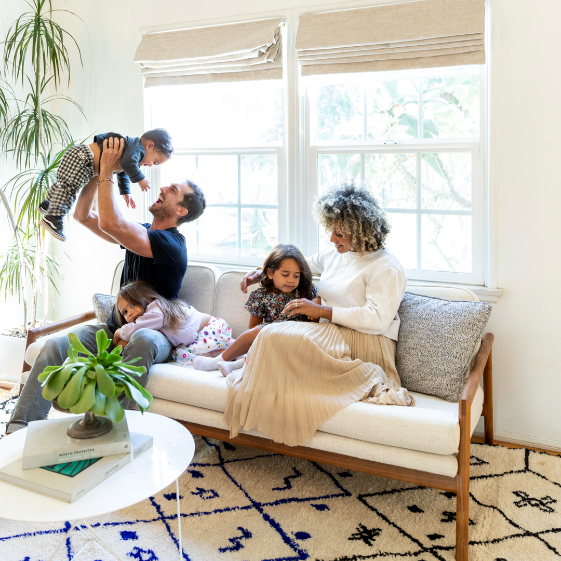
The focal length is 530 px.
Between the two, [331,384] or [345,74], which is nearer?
[331,384]

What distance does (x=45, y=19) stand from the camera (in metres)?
3.26

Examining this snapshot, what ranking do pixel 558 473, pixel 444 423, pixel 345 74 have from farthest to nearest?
1. pixel 345 74
2. pixel 558 473
3. pixel 444 423

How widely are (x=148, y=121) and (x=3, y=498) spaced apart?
2600mm

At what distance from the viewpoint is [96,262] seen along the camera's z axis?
12.1ft

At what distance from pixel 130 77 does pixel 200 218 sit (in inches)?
40.1

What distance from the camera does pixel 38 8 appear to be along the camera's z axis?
318 cm

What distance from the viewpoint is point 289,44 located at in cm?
297

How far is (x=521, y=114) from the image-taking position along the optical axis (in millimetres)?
2498

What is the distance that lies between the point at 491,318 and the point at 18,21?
3238 millimetres

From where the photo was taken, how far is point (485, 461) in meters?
2.47

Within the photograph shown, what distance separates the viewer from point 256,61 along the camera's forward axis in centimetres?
300

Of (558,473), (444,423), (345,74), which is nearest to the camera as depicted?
(444,423)

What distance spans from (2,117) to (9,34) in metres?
0.54

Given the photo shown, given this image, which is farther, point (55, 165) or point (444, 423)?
point (55, 165)

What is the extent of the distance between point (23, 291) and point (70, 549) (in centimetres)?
202

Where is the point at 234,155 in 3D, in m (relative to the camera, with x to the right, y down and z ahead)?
(-0.29, -0.78, 3.29)

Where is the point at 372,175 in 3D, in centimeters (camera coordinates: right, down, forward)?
(52, -59, 296)

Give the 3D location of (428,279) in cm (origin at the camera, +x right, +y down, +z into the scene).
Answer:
(81, -1, 287)

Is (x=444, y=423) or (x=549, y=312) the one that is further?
(x=549, y=312)

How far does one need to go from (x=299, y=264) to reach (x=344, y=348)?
0.52 metres

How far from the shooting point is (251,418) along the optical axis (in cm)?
210

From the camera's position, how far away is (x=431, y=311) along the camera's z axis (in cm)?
241
